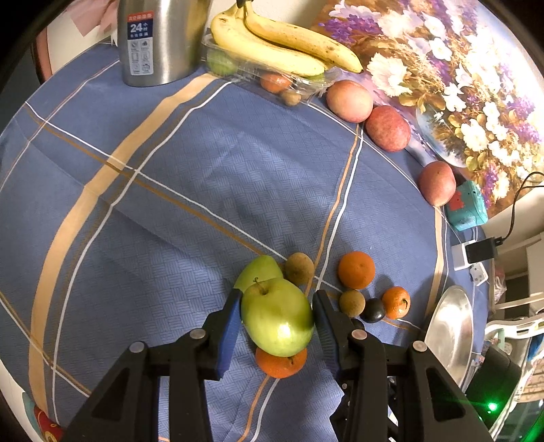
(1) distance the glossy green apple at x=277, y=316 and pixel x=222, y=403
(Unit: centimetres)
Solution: 11.4 centimetres.
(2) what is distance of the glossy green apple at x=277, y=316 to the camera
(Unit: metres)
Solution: 0.099 metres.
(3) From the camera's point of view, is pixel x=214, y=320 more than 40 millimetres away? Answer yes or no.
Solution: Yes.
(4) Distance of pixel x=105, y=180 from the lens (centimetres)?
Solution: 14.3 centimetres.
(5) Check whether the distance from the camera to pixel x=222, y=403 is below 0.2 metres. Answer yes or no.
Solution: Yes.
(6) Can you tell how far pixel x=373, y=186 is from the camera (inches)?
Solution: 9.7 inches.
